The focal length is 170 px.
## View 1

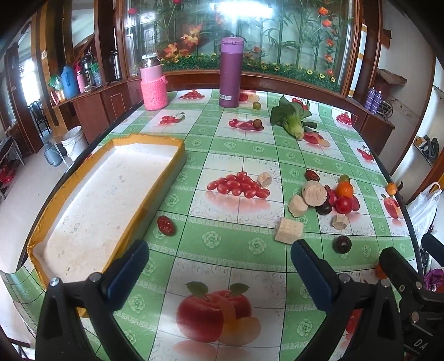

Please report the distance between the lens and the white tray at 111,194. around 9.6in
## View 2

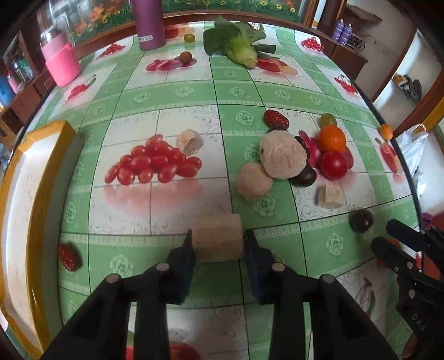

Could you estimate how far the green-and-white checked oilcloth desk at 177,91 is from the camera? around 7.4in
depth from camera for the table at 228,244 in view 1 around 8.0in
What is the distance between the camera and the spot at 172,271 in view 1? around 6.9in
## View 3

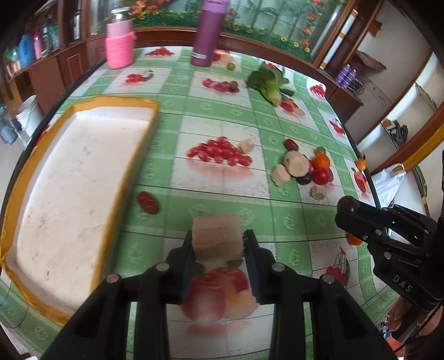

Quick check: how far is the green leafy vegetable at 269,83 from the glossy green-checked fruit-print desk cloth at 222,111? around 6.2in
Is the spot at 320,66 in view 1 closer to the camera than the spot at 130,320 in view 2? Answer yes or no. no
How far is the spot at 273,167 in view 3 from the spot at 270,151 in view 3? around 1.3in
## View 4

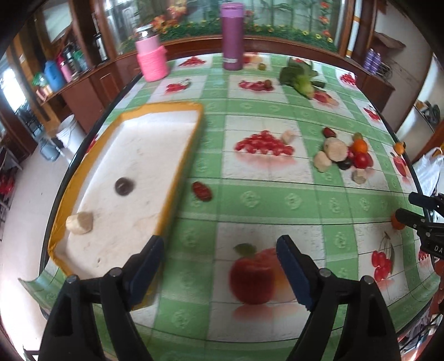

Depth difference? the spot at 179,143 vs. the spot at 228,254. around 3.2in
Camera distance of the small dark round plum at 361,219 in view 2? around 4.9in
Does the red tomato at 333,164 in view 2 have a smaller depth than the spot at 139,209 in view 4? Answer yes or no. yes
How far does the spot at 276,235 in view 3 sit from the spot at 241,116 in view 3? around 8.7in
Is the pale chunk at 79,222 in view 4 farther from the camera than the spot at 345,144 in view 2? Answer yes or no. yes
